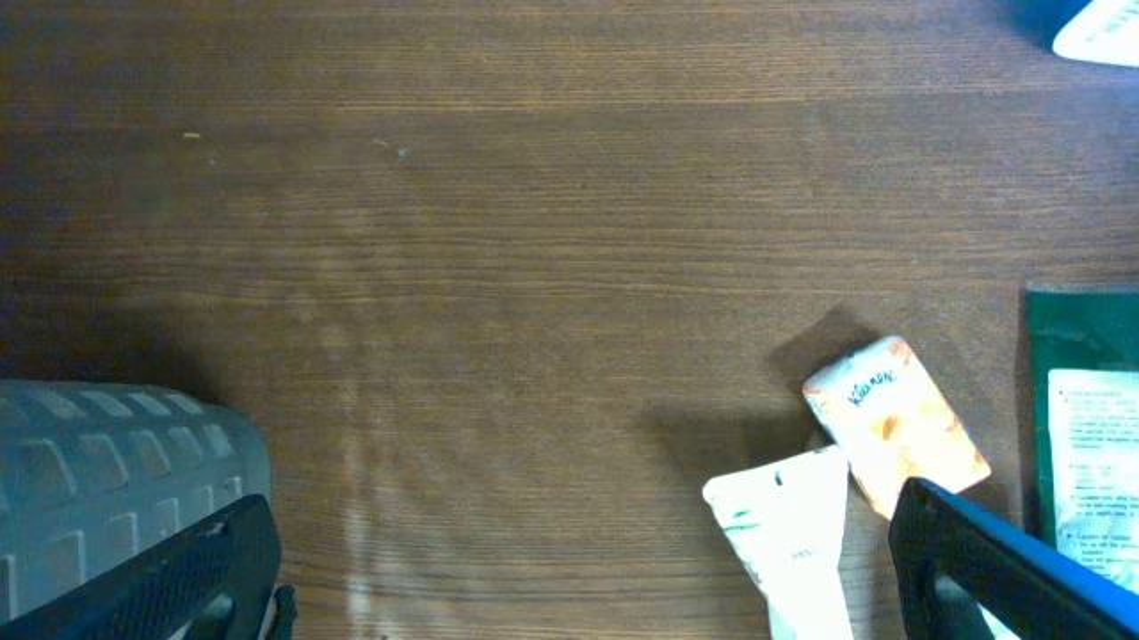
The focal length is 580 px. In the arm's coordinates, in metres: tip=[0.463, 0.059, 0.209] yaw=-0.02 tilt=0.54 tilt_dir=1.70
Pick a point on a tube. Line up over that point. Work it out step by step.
Tube: pixel (776, 504)
Going straight down, the gripper lands at: (603, 416)
Gap right in the picture ≈ 0.082 m
Gap up in the picture ≈ -0.035 m
Picture right, in the arm's axes = (cos(yaw), sin(yaw)) = (cos(-0.02), sin(-0.02)) = (1.000, -0.020)
Picture up, in the arm's axes = (-sin(yaw), cos(yaw)) = (0.020, 1.000)
Move = gap right × picture right + gap up × picture up = 0.082 × (1.000, -0.020) + (-0.035) × (0.020, 1.000) = (0.081, -0.037) m
Goal = tip + move = (0.463, 0.059) + (0.081, -0.037) = (0.544, 0.022) m
Length of the move = √(0.081² + (-0.037)²) = 0.089 m
Lined up before moving (within 0.02 m)? 0.089 ≥ 0.02, so no
